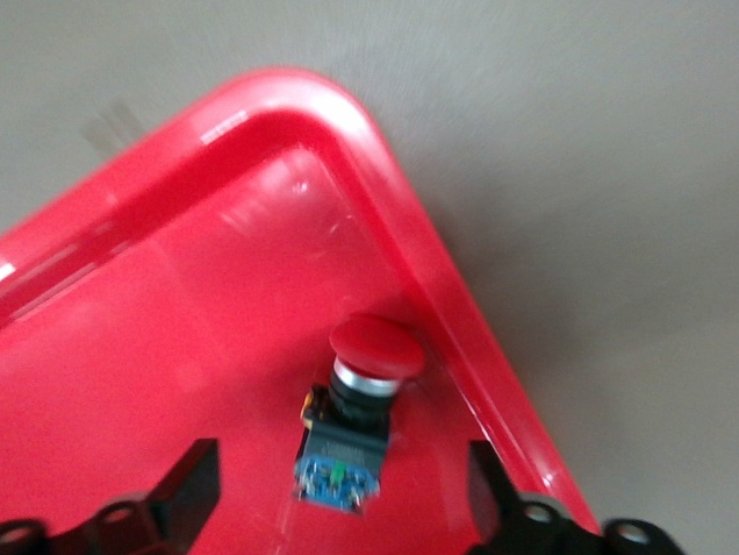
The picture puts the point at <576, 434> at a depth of 208 mm.
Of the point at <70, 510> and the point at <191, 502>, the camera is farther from the point at <70, 510>.
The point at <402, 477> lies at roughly 218 mm from the camera.
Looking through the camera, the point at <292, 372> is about 205 mm away.
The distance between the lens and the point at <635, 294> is 190 mm.
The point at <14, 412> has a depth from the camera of 212 mm.
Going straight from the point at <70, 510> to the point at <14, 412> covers 58 mm.
